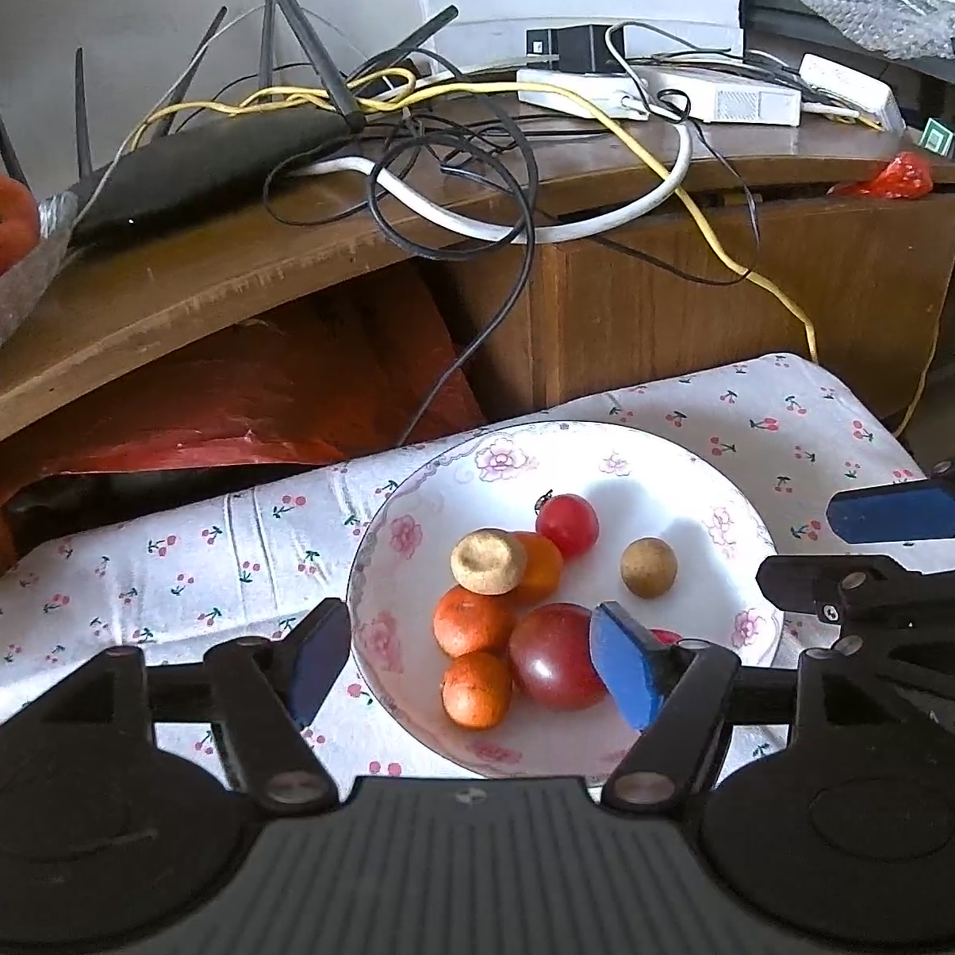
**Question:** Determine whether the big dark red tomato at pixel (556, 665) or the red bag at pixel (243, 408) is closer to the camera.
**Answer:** It looks like the big dark red tomato is nearer.

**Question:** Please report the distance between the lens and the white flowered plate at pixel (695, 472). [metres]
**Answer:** It's 0.266 meters away.

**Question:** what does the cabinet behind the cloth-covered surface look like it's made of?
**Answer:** brown wood

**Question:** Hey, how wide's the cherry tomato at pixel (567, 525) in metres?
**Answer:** Just about 0.030 meters.

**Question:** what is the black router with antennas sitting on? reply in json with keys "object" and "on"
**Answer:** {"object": "black router with antennas", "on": "wooden desk"}

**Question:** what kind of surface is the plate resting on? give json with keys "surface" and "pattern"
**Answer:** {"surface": "white tablecloth", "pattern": "small red cherries with green leaves"}

